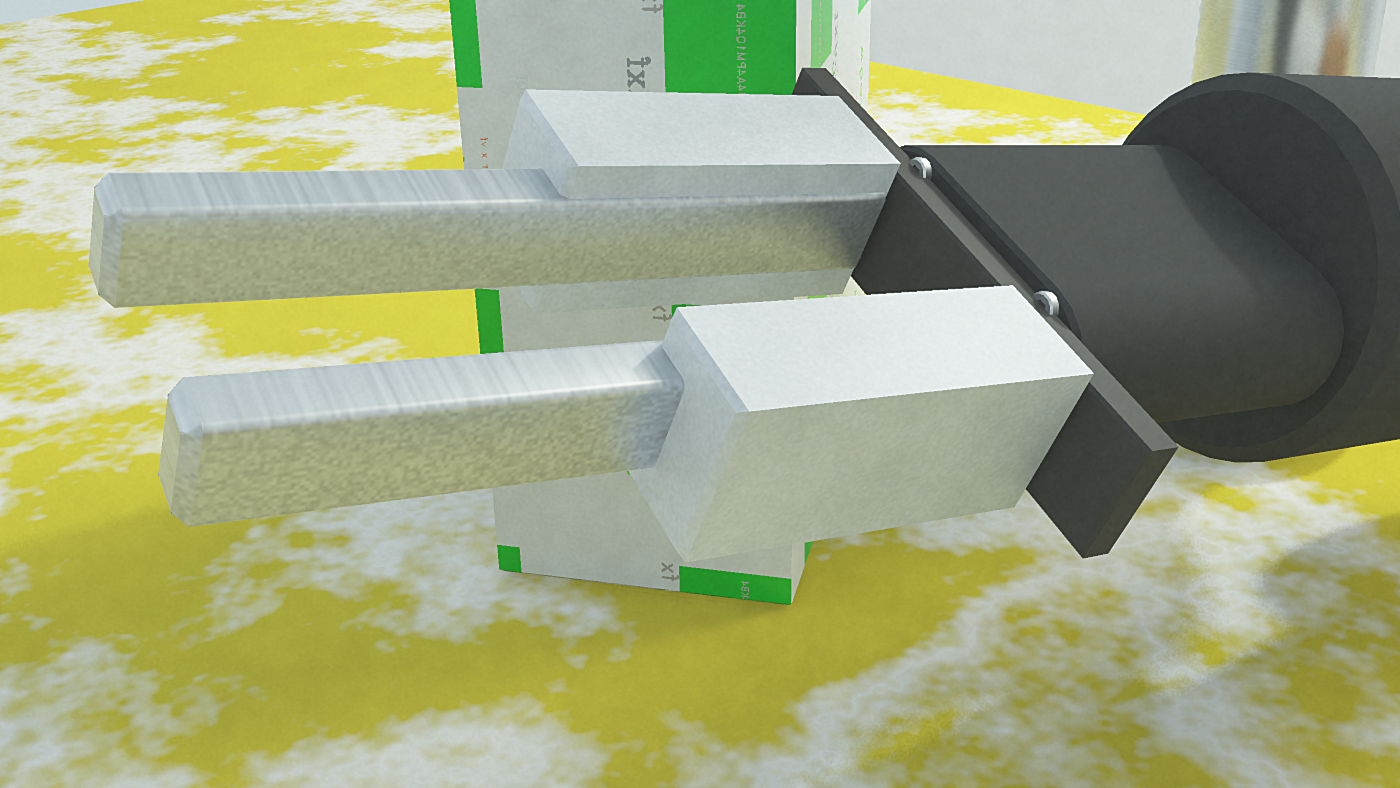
Out of the spot at pixel (1129, 44) and the spot at pixel (212, 358), which is closer in?
spot at pixel (212, 358)
Out of the spot at pixel (1380, 453) and the spot at pixel (646, 380), which is closer in?
spot at pixel (646, 380)
Out of the spot at pixel (1001, 57) and the spot at pixel (176, 395), which is closer in?
spot at pixel (176, 395)
How far away from the viewer does the spot at pixel (1374, 35) sit? Report lengths in m.
0.371
Work out how far the spot at pixel (1001, 57) is from the spot at pixel (212, 358). Report lengths in m.
2.836
Checking: how far is the spot at pixel (1374, 35) from the spot at pixel (1380, 453)? Report lengths in m.
0.104
